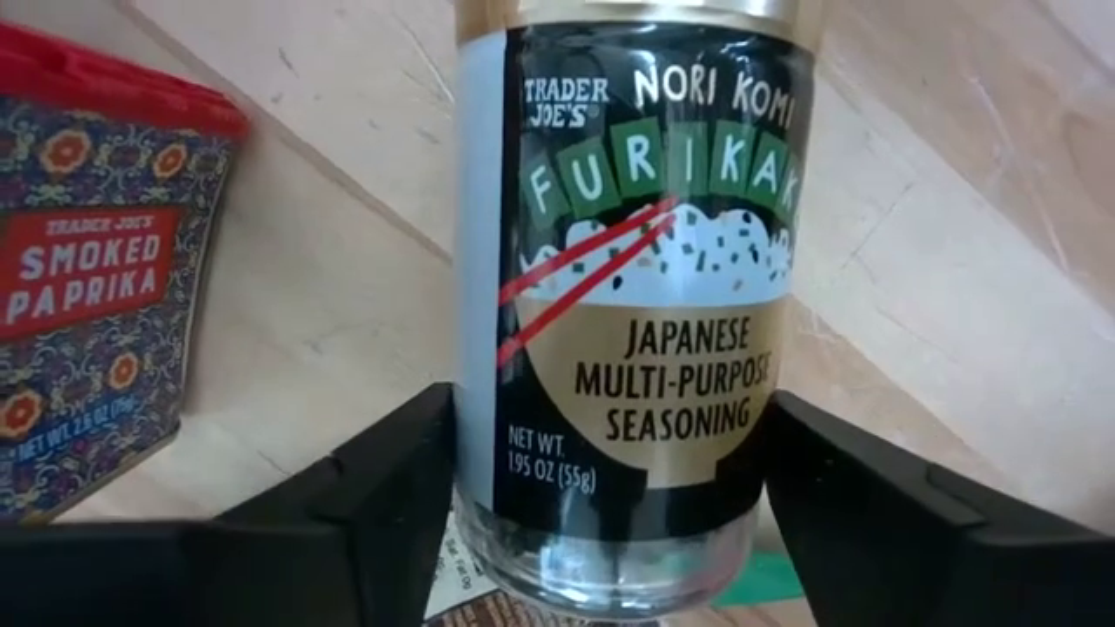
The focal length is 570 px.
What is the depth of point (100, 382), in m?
0.107
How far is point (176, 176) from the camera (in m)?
0.107
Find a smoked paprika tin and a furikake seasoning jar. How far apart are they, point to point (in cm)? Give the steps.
Smoked paprika tin: pixel (98, 281), depth ≈ 9.9 cm
Furikake seasoning jar: pixel (619, 296), depth ≈ 7.4 cm
Difference across the image ≈ 8.9 cm
Depth difference = 9.9 - 7.4 = 2.5 cm
Straight-line distance = sqrt(difference across the image^2 + depth difference^2) = sqrt(8.9^2 + 2.5^2) = 9.2 cm
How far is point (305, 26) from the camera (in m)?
0.121
